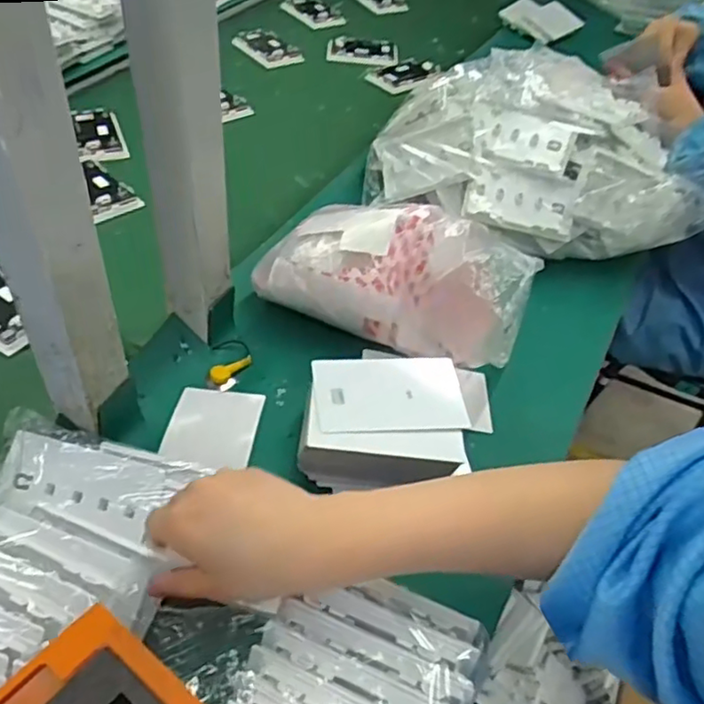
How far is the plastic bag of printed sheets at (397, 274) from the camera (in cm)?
52.9
